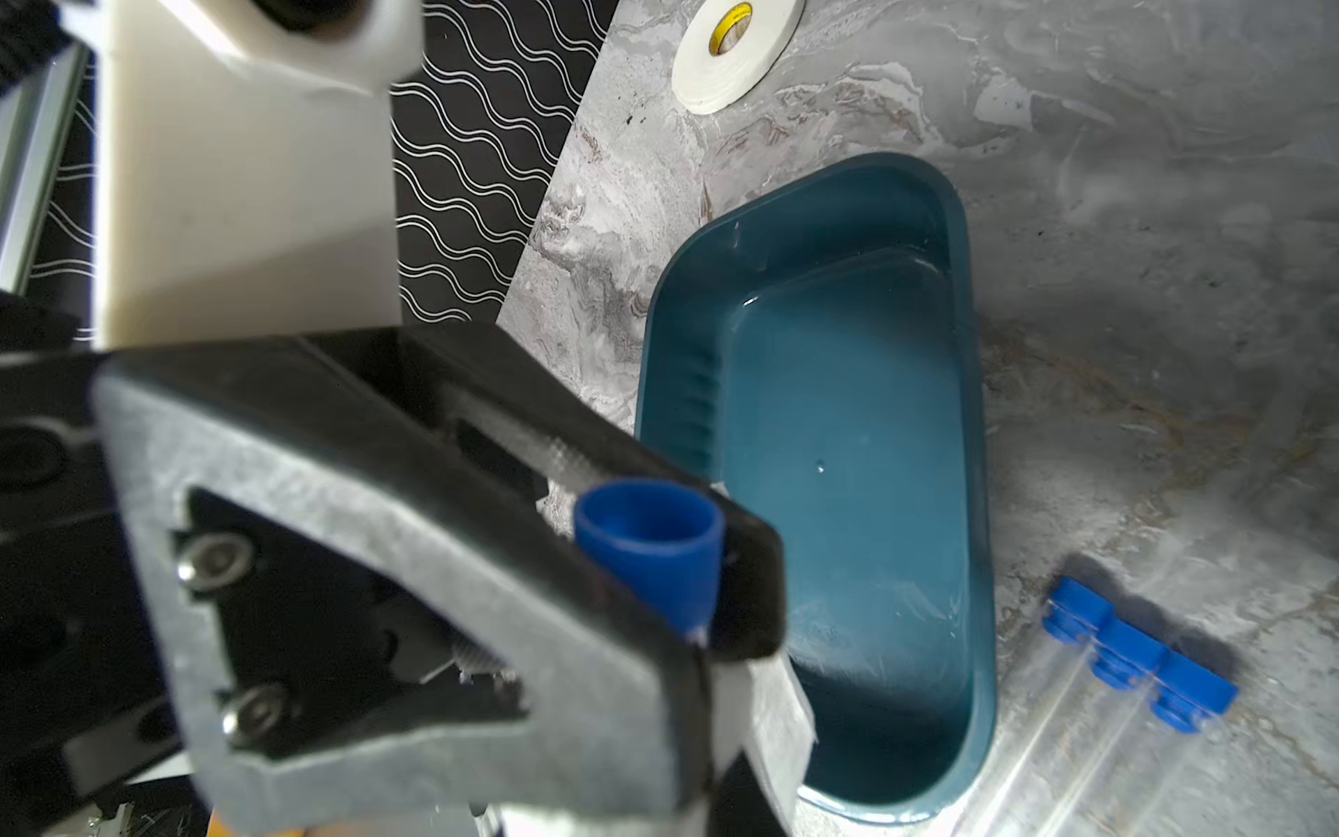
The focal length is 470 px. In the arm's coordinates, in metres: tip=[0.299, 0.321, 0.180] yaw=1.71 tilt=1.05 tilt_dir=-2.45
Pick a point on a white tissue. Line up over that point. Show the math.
White tissue: pixel (772, 718)
Spot straight below the gripper: (904, 638)
Gap right in the picture ≈ 0.028 m, after correcting for the viewing angle (in raw pixels, the point is left of the landing spot)
Gap up in the picture ≈ -0.002 m
Picture right, in the arm's axes = (cos(yaw), sin(yaw)) = (cos(1.71), sin(1.71)) = (-0.139, 0.990)
Picture up, in the arm's axes = (-sin(yaw), cos(yaw)) = (-0.990, -0.139)
Move = gap right × picture right + gap up × picture up = 0.028 × (-0.139, 0.990) + (-0.002) × (-0.990, -0.139) = (-0.002, 0.028) m
Goal = tip + move = (0.299, 0.321) + (-0.002, 0.028) = (0.297, 0.349) m
Distance to move = √((-0.002)² + 0.028²) = 0.028 m
Lined up already (within 0.02 m)? 0.028 ≥ 0.02, so no
